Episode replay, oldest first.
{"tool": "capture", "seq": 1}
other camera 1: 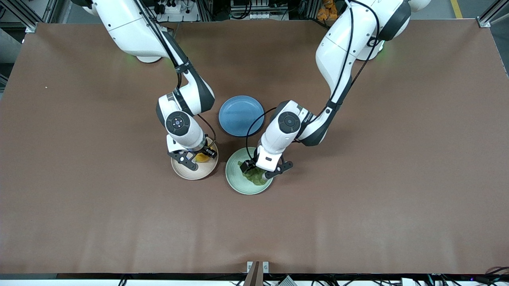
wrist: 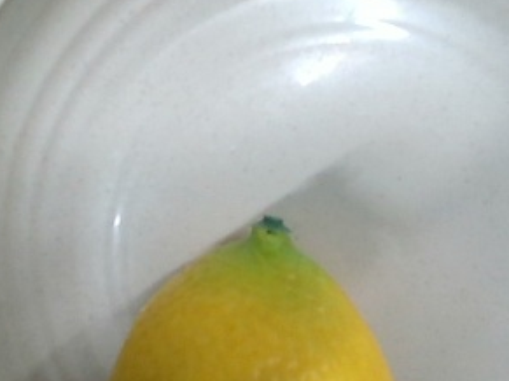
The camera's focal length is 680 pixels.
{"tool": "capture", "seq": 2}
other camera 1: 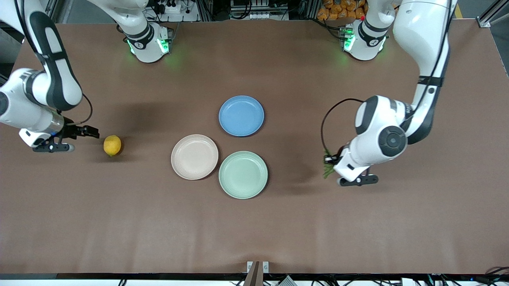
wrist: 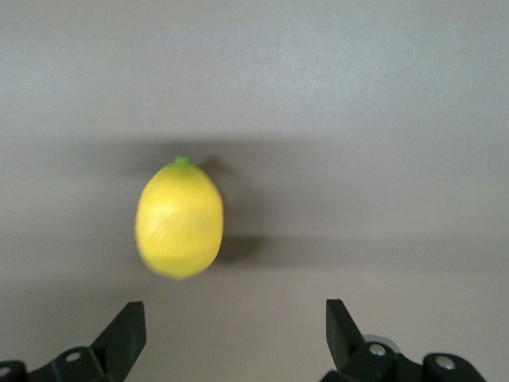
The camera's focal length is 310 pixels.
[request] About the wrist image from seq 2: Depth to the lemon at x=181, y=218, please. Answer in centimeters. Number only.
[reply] 19.3
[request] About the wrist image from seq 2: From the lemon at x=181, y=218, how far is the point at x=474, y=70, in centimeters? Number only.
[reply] 22.5
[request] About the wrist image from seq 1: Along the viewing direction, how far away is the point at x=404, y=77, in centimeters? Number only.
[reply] 15.9
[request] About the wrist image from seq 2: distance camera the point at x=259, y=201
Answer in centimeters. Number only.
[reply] 23.9
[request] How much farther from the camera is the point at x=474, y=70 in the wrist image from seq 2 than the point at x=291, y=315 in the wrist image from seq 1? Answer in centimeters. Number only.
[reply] 7.8
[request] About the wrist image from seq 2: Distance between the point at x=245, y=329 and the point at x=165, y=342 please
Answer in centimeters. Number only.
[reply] 7.3
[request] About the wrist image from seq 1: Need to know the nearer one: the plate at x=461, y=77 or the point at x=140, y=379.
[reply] point at x=140, y=379
